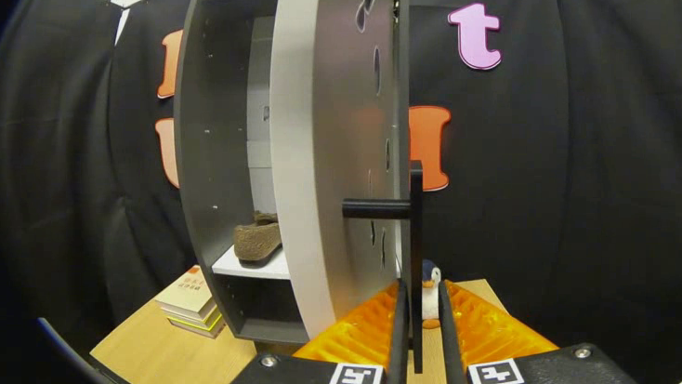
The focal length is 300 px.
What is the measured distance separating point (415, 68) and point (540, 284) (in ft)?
3.68

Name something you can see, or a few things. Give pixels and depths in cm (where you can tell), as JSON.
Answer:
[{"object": "white shelf", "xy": [274, 269], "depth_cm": 53.9}, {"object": "tabletop", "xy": [171, 360]}, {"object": "dark handle", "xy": [415, 248]}, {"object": "shoe cabinet", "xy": [222, 118], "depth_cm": 60.2}]

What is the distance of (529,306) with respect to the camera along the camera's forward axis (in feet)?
3.53

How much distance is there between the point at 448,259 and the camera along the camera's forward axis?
102.4cm

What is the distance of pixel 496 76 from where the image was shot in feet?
2.86

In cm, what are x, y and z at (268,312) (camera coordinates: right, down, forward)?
(-19.5, 34.3, 69.5)

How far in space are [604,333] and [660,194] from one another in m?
0.70

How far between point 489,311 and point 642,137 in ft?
3.40

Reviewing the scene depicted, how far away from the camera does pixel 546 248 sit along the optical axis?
1006 millimetres

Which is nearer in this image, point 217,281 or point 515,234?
point 217,281

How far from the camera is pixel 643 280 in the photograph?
1.996 ft

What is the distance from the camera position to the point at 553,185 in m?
0.94

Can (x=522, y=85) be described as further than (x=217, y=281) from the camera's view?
Yes

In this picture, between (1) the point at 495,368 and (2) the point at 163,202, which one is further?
(2) the point at 163,202

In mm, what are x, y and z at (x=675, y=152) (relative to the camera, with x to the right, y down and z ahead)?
(960, -94, 472)

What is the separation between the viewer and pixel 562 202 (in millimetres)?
956

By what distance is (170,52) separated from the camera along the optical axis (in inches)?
34.83

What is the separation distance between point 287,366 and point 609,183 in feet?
3.82
